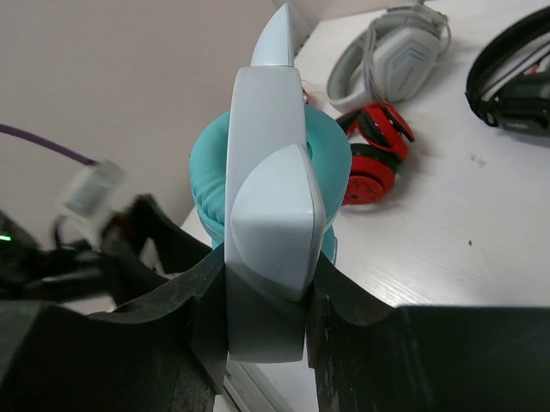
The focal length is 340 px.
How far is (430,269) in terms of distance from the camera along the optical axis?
38.9 centimetres

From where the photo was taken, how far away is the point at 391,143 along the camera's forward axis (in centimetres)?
43.3

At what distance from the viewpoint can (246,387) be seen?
18.68 inches

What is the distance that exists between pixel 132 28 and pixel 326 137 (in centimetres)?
71.6

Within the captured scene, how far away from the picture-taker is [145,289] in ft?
0.932

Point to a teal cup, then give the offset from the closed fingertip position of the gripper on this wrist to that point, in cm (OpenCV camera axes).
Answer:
[204,184], offset (-2.7, -2.7, -0.5)

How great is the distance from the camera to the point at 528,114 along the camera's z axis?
34.9 cm

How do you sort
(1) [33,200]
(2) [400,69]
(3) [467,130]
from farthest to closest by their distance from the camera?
(1) [33,200] > (2) [400,69] > (3) [467,130]

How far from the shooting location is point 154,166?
2.568 feet

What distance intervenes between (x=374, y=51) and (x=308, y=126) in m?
0.429

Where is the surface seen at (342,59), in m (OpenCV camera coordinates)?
(0.112, -0.271, 0.630)

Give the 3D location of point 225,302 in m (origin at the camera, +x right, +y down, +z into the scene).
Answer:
(-0.019, 0.033, 0.112)

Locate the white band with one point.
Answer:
(268, 223)

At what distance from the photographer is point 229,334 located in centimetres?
11.5

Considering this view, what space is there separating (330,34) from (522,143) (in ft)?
1.796

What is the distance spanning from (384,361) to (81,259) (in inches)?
13.29

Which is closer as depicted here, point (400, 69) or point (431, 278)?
point (431, 278)

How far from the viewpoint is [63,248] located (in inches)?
12.67

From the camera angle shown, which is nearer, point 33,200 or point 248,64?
point 33,200
